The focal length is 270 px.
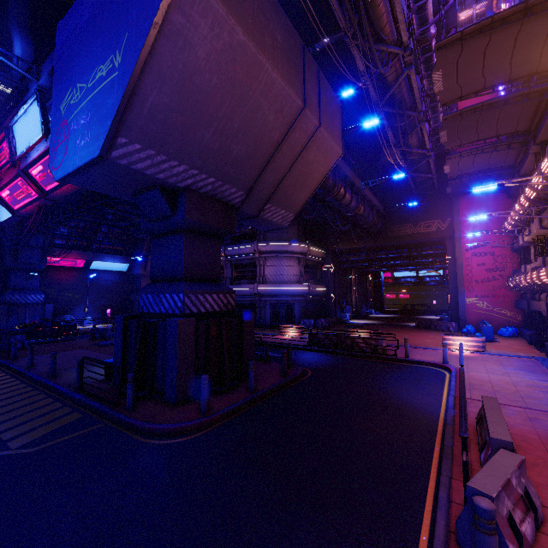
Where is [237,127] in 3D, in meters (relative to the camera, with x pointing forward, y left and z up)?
(9.64, 1.28, 5.17)

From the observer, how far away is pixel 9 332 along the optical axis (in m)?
18.6

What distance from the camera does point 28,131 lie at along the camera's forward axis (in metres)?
11.2

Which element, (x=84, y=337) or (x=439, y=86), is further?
(x=84, y=337)

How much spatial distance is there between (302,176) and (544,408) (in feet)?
40.7

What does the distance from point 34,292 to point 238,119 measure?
1156 inches

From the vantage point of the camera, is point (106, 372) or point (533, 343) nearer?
point (106, 372)

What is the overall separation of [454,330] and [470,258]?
22.1 feet

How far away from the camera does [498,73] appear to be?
11469 millimetres

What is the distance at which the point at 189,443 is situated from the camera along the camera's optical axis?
6.81m

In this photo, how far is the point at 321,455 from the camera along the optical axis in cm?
626

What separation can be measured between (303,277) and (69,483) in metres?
27.0

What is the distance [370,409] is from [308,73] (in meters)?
13.0

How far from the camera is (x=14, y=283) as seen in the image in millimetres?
25953

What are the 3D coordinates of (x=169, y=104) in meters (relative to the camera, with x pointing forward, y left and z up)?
(7.86, 2.98, 4.87)

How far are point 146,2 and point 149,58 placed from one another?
1180 millimetres

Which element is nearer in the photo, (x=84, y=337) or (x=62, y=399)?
(x=62, y=399)

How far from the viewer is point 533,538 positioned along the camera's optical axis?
3.82 m

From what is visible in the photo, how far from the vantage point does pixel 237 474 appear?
18.4ft

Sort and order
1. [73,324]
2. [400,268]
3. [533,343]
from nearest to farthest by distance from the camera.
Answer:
[533,343], [73,324], [400,268]

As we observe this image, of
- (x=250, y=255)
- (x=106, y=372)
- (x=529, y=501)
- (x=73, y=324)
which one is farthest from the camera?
(x=250, y=255)

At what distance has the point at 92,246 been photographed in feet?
110

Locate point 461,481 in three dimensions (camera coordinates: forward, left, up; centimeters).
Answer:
(506, -347, -383)
